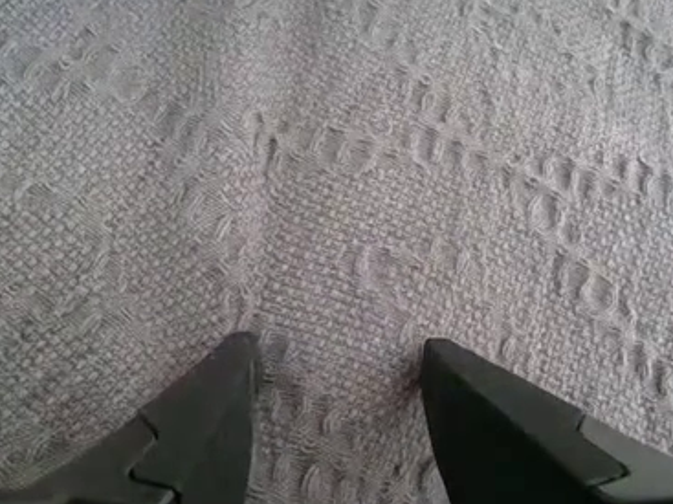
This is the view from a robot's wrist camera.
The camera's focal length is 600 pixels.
Q1. How much space is there between your fingertips and the towel at pixel (308, 327) in centimeters? No need to be exact. Just the number.
A1. 1

